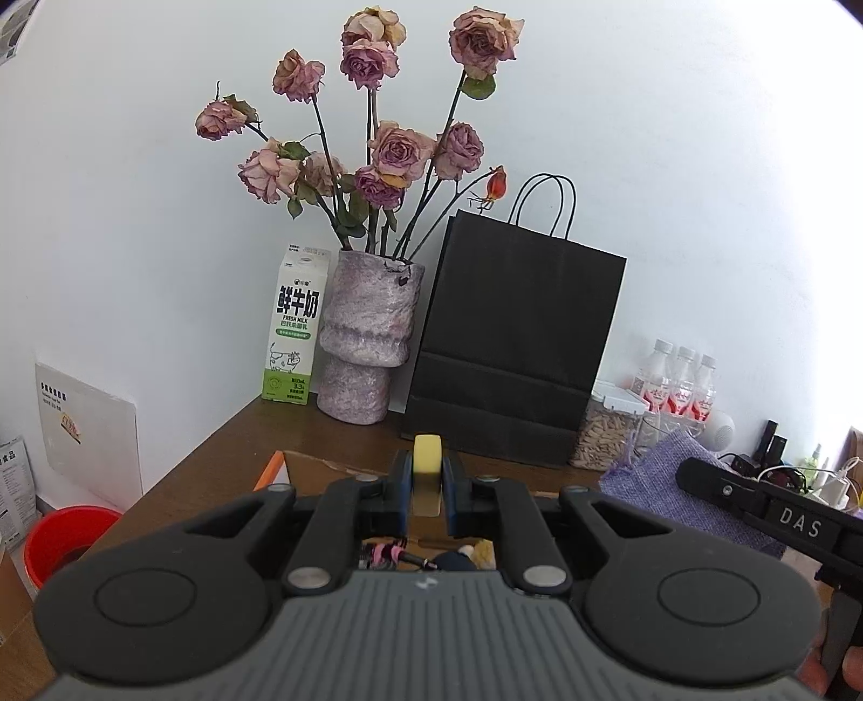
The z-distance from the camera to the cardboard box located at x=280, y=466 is 12 inches.
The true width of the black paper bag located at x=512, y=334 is 10 inches.
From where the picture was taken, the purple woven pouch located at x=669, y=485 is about 7 inches away.
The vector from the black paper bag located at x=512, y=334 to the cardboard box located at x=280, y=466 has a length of 14 inches.
